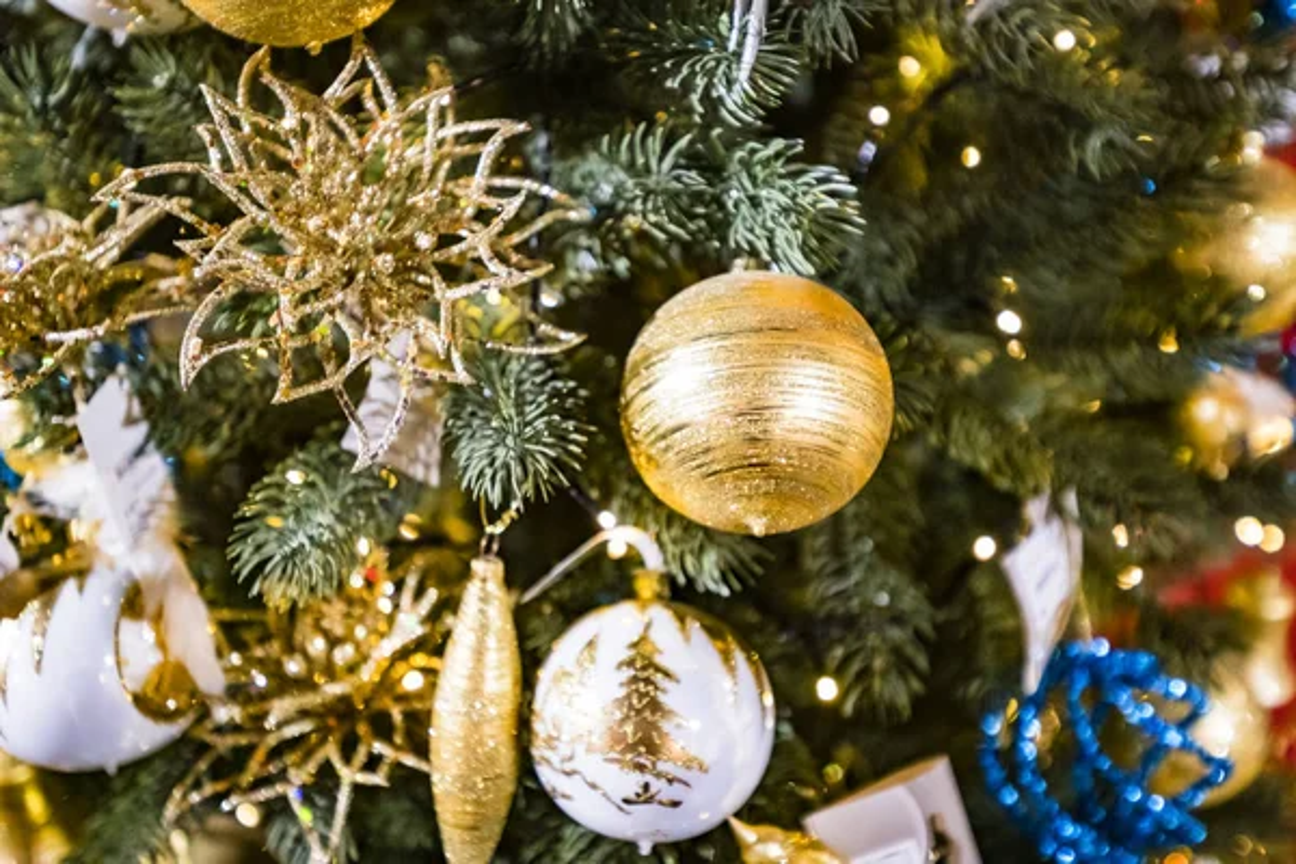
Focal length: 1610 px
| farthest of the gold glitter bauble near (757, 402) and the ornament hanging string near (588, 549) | The ornament hanging string. |
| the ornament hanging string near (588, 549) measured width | 4 mm. |
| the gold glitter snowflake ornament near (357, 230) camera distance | 495 mm. |
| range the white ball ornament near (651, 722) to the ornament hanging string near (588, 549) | 74 mm. |
